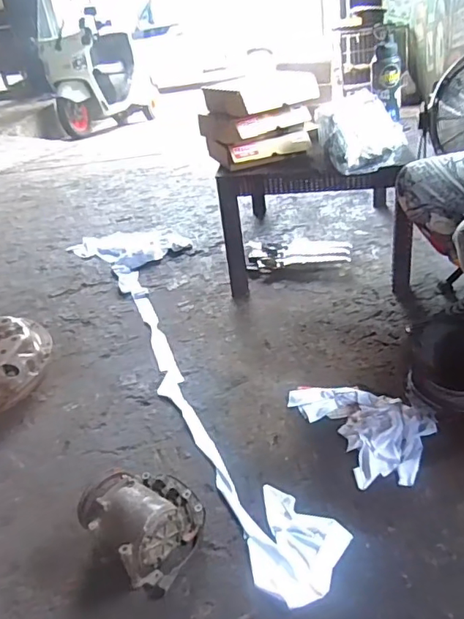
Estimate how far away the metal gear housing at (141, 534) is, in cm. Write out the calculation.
Edge pixels: (88, 488), (171, 586)
True size ≈ 25.2 cm
Size in the image = √((171 - 88)² + (586 - 488)²) = 128 px
Focal length ≈ 520 px
Depth = focal length × true size / size in the image = 520 × 25.2 / 128 = 102.4 cm
